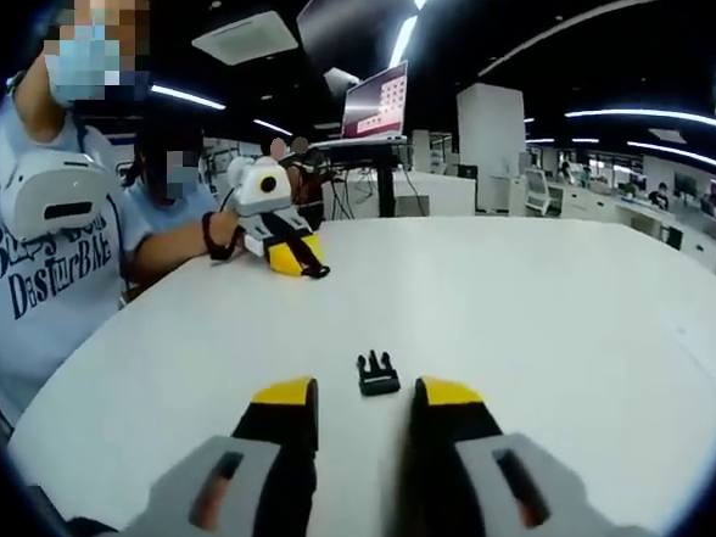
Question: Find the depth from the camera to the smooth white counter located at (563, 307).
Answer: The smooth white counter located at (563, 307) sits about 17.0cm away.

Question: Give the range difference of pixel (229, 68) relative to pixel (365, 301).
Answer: I'd say 224.6cm.

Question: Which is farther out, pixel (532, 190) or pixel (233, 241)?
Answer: Pixel (532, 190) lies farther out.

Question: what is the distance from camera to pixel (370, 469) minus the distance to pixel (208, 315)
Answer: Depth difference is -12.6cm.

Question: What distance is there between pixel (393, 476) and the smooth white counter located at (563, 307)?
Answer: 19.5cm or so.

